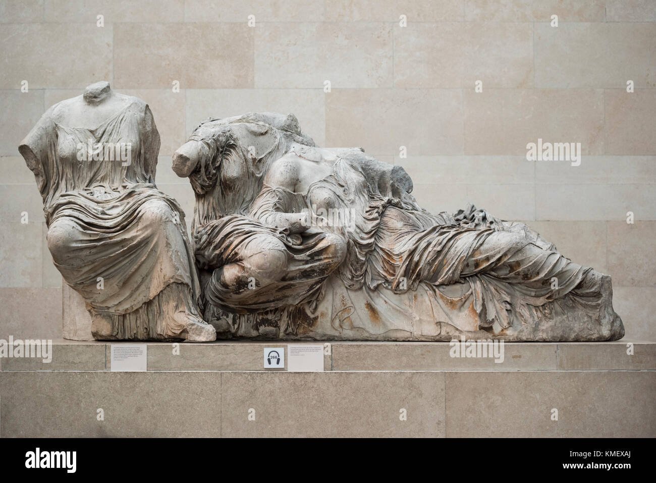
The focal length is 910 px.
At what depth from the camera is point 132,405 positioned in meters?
5.70

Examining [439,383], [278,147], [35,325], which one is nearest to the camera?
[439,383]

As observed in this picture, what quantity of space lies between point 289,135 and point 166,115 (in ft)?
8.57

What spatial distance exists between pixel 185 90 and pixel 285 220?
3549 mm

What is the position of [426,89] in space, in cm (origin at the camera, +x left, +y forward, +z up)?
(-101, 930, 156)

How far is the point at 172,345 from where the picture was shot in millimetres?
5793

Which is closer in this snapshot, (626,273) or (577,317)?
(577,317)

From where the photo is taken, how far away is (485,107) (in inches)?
365

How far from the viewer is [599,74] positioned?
9344mm

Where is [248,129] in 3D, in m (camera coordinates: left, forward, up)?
(0.60, 6.80, 0.84)

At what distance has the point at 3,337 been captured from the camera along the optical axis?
29.4 feet

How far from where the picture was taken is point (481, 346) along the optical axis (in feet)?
19.6

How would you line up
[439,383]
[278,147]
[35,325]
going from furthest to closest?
[35,325], [278,147], [439,383]

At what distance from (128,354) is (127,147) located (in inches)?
57.5

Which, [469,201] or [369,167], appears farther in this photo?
[469,201]

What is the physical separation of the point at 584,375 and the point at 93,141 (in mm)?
3639

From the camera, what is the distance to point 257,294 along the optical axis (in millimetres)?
6117

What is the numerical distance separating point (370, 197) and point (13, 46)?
15.0 feet

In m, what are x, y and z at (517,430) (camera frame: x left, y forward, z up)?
(-1.21, 5.79, -1.20)

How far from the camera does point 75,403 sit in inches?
225

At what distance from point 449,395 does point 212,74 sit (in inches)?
187

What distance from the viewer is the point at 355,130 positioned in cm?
924

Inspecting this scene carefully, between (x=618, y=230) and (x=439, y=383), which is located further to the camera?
(x=618, y=230)
